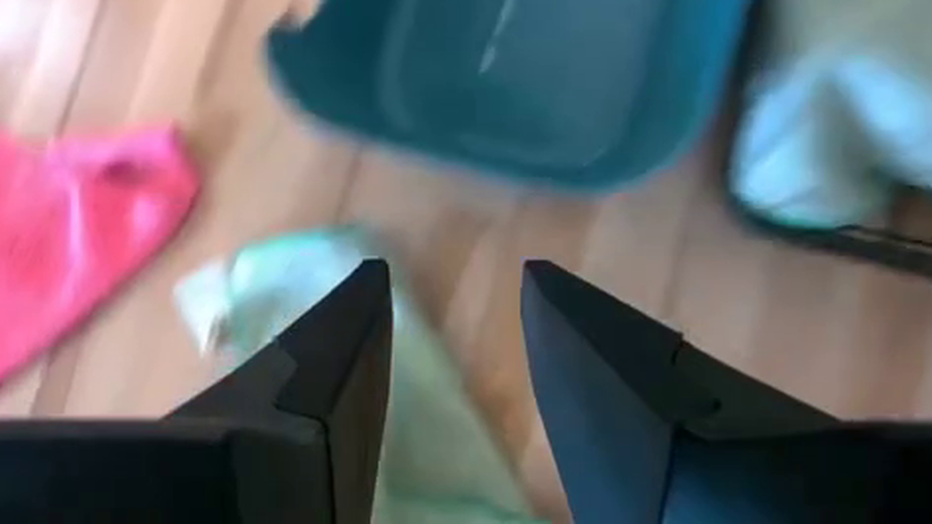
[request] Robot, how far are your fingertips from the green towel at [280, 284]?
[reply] About 29.4 cm straight-line.
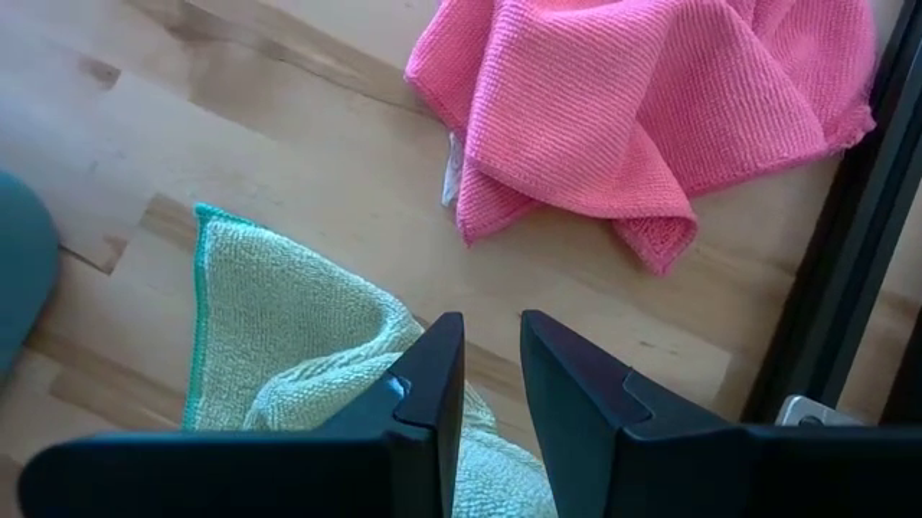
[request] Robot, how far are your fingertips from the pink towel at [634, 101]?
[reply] About 11.7 cm straight-line.
